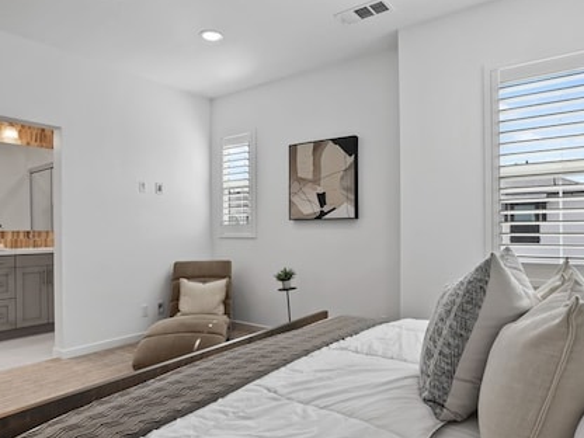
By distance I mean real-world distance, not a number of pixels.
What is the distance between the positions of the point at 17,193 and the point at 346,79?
14.7ft

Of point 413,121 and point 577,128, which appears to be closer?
point 577,128

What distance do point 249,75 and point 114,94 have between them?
1.38 meters

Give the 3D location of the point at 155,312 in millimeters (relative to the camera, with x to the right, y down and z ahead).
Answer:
(-1515, 1047, 4726)

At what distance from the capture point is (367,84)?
3992 mm

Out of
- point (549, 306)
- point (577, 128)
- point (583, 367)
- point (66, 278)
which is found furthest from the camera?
point (66, 278)

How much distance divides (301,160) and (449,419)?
11.5ft

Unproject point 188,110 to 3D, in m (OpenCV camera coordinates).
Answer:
(-1.22, -1.29, 5.14)

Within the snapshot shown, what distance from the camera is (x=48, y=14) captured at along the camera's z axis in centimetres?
335

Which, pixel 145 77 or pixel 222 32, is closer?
pixel 222 32

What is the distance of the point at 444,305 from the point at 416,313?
2.07m

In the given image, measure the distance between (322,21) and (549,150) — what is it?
1950mm

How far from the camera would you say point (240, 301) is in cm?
496

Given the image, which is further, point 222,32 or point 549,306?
point 222,32

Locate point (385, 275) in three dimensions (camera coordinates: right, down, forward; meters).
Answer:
(0.87, 0.53, 3.82)

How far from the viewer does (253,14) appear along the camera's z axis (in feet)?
10.8

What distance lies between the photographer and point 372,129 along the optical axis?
155 inches

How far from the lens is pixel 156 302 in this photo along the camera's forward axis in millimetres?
4745

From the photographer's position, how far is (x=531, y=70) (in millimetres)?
2798

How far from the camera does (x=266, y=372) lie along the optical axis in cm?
150

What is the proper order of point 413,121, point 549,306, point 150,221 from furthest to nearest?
point 150,221 → point 413,121 → point 549,306

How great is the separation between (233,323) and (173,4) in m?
3.28

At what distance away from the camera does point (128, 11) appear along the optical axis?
327 cm
